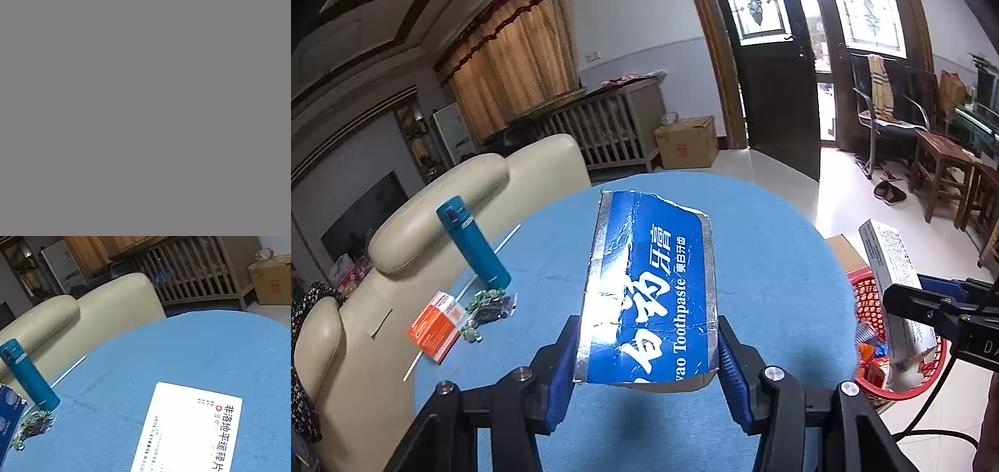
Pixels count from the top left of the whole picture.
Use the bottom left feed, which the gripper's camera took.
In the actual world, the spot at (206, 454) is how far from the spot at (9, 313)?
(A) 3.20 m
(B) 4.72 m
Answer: B
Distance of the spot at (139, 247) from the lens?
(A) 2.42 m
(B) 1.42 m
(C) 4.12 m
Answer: A
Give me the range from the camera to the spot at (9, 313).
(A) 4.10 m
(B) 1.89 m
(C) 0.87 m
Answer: A
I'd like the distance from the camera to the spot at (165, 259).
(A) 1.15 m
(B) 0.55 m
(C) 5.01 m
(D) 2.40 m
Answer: D
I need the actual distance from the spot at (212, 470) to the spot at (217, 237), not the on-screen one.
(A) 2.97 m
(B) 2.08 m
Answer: B
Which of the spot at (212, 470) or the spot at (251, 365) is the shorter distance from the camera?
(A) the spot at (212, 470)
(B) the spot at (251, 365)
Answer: A
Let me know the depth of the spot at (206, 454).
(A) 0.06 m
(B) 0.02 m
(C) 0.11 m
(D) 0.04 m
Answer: C
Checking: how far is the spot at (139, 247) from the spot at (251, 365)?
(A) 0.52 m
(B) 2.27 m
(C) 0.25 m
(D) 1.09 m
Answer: B
